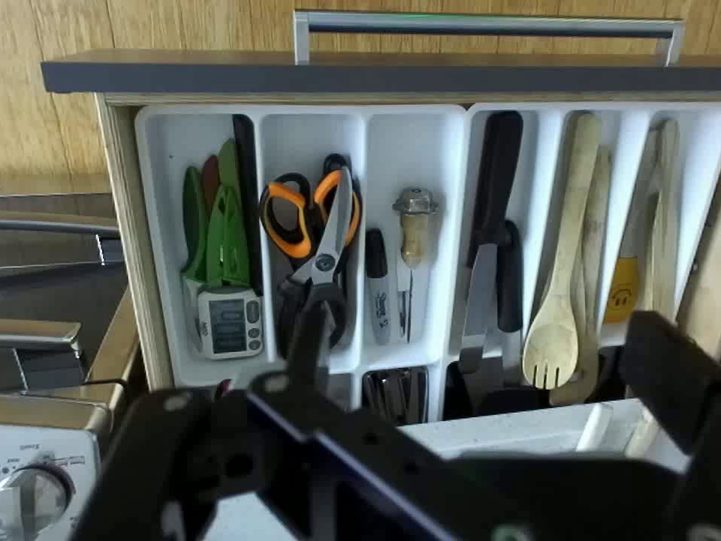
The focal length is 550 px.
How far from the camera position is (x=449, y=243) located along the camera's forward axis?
559 mm

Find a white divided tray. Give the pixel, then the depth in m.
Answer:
(417, 124), 0.517 m

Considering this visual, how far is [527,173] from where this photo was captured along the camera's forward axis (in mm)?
561

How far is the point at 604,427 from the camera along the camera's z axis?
1.754 ft

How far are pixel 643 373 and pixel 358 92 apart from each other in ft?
1.060

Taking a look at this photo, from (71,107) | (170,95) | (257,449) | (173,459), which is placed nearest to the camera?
(173,459)

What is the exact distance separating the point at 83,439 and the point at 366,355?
282mm

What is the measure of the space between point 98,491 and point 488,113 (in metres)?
0.511

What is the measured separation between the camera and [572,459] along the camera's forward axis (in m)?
0.095

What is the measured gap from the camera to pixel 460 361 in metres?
0.618

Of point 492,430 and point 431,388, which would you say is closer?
point 492,430

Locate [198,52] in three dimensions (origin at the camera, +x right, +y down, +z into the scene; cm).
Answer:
(-12.5, -16.8, 43.0)

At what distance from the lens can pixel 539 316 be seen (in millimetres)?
603

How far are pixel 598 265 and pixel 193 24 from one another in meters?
0.898

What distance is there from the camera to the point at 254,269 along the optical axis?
0.549 m

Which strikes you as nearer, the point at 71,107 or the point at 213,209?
the point at 213,209

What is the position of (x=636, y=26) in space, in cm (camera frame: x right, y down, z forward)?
(22.8, -20.1, 45.1)

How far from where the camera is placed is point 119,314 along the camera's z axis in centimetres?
64.1
